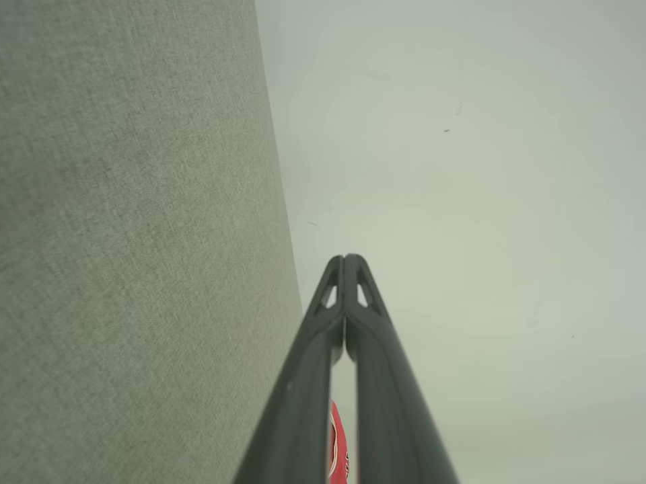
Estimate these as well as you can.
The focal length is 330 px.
[request] How far back from the lens is the surface at (65, 176)?
A) 147 mm B) 290 mm
[reply] A) 147 mm
[request] How far back from the lens is the surface at (56, 452)?
A) 63 mm B) 138 mm
[reply] B) 138 mm
[request] How far back from the lens is the surface at (122, 382)?
A) 493 mm B) 174 mm C) 293 mm D) 103 mm
[reply] B) 174 mm
[request] How far back from the lens is the surface at (60, 409)?
A) 608 mm B) 293 mm C) 1261 mm D) 141 mm
[reply] D) 141 mm
[request] How far back from the lens is the surface at (81, 216)?
A) 329 mm B) 702 mm C) 72 mm D) 154 mm
[reply] D) 154 mm
[request] How far back from the lens is the surface at (28, 209)?
A) 482 mm B) 252 mm C) 69 mm D) 132 mm
[reply] D) 132 mm
[request] distance camera the surface at (149, 392)
A) 287 mm B) 193 mm C) 130 mm D) 425 mm
[reply] B) 193 mm
